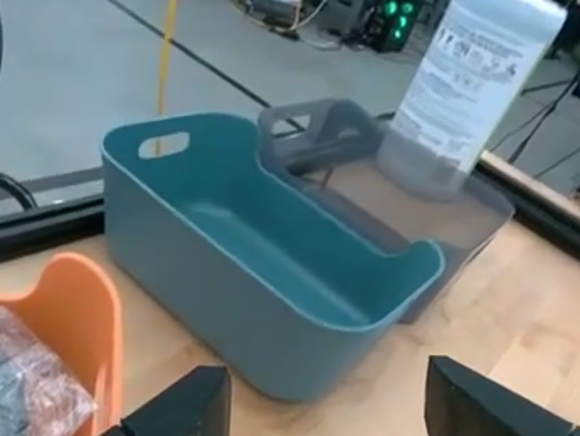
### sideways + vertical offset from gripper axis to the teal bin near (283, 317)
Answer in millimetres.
Go 7 millimetres left and 52 millimetres down.

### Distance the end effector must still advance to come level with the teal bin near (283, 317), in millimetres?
146 millimetres more.

